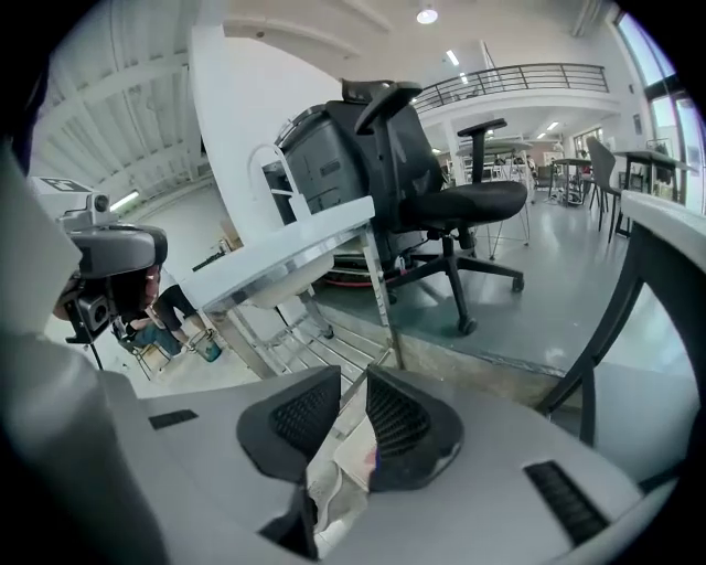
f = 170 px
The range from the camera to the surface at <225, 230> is 1487 mm.
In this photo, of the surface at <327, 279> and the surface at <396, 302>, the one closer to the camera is the surface at <396, 302>.
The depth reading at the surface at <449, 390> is 67 mm.
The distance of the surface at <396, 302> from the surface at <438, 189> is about 665 mm.
